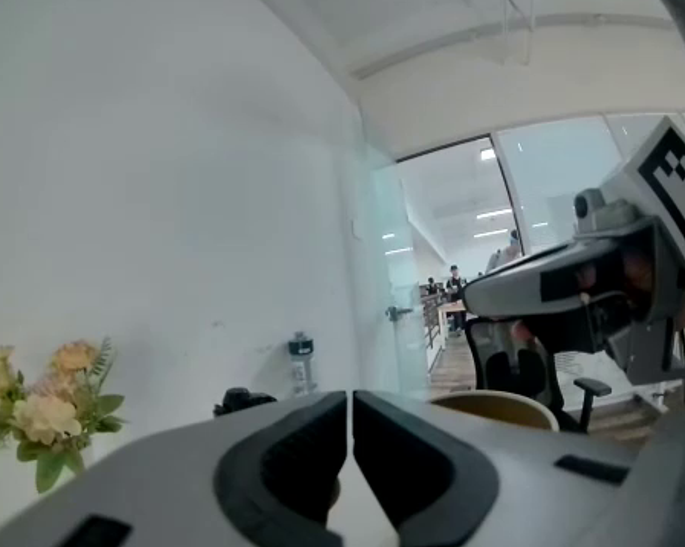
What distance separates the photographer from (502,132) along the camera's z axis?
1547 mm

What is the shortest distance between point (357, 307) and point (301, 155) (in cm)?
69.3

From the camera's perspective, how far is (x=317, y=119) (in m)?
1.000

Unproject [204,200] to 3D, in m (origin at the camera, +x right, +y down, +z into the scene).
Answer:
(-0.319, -0.169, 0.474)

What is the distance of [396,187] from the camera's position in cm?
196.4

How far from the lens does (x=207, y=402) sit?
1.307ft

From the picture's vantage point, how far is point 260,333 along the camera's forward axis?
560mm

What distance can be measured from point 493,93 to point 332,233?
79.18 inches

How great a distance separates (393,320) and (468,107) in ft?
6.432

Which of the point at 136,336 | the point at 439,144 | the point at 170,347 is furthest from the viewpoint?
the point at 439,144

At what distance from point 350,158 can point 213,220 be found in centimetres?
101.7

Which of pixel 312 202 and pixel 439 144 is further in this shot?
pixel 439 144

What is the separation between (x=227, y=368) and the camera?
458 mm

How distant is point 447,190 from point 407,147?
57.1cm

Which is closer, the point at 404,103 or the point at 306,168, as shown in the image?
the point at 306,168

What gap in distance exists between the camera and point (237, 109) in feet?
1.909

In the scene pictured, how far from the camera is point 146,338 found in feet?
1.081

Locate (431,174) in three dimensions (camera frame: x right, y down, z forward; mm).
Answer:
(864, -965, 2052)

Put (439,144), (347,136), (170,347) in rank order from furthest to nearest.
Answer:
1. (439,144)
2. (347,136)
3. (170,347)

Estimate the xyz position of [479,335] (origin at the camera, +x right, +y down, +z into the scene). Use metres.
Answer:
(0.811, 0.366, 1.212)

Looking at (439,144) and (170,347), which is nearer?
(170,347)

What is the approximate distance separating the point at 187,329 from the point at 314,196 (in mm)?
664

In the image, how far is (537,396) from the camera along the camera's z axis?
2.839ft
